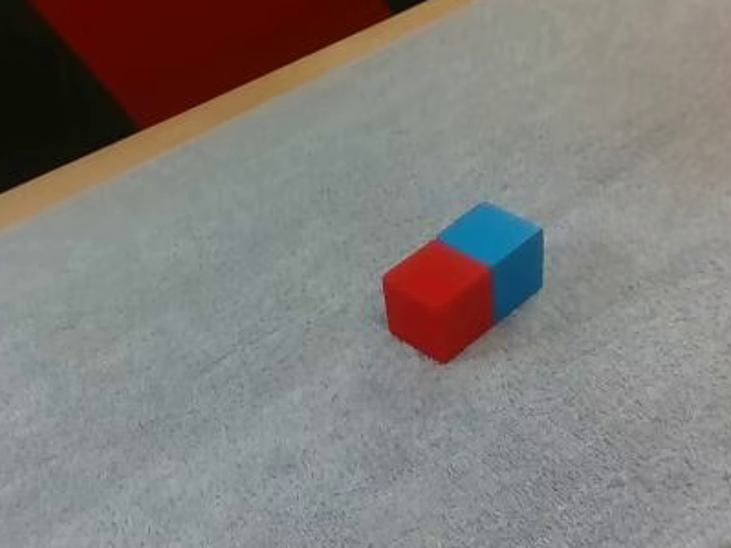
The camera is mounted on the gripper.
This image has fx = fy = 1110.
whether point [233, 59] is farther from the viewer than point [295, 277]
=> yes
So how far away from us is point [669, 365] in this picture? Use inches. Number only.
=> 21.4
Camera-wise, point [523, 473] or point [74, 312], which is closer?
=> point [523, 473]
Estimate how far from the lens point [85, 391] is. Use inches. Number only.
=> 22.8
